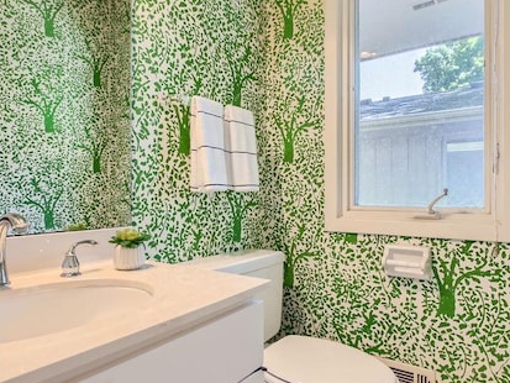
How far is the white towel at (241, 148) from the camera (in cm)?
158.0
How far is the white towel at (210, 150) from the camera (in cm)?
143.8
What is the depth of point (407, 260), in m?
1.436
